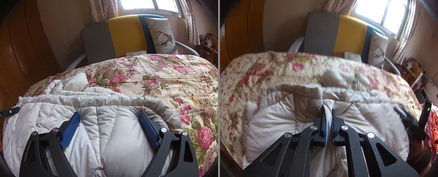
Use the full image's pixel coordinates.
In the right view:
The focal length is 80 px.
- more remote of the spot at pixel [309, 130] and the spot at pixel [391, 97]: The spot at pixel [391, 97]
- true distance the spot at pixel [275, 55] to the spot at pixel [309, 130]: 475mm
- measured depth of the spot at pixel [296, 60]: 378mm
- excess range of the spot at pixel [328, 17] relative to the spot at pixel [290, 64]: 375mm
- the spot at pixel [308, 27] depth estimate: 772mm
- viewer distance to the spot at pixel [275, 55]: 376mm
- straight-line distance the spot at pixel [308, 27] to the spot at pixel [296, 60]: 713mm
